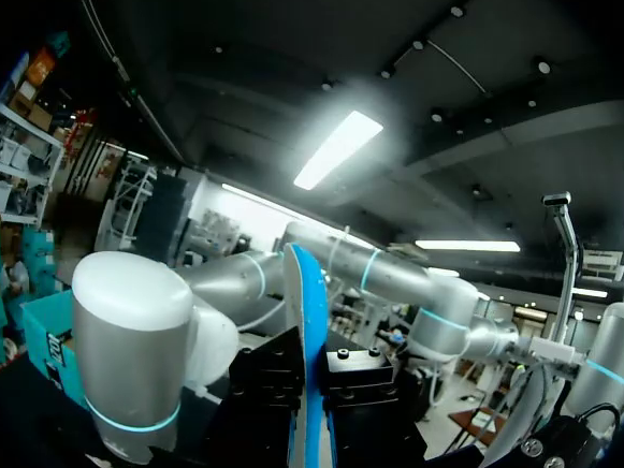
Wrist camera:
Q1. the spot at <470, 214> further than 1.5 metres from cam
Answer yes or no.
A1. Yes.

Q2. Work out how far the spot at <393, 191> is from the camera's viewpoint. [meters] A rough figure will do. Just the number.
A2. 3.6

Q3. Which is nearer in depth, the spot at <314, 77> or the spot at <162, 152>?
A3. spot at <314, 77>

